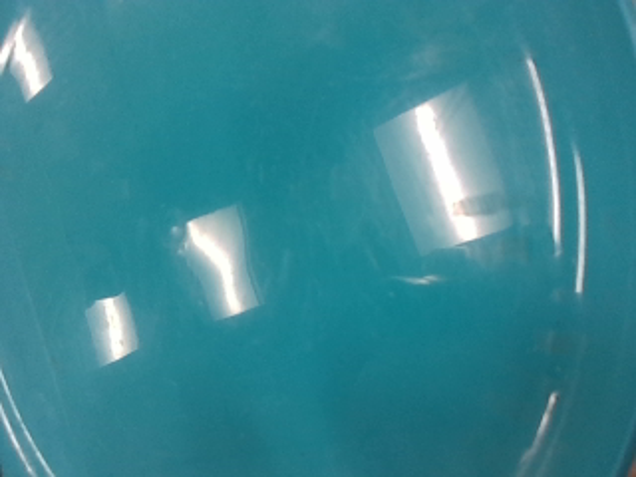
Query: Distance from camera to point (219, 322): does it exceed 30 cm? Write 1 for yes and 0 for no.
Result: 0
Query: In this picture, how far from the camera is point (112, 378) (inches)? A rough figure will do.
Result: 5 in
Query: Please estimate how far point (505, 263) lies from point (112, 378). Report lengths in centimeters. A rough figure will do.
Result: 9 cm
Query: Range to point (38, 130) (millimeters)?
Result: 143 mm
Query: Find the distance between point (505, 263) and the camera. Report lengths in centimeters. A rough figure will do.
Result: 9 cm
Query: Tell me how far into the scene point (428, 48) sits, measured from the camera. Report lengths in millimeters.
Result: 92 mm
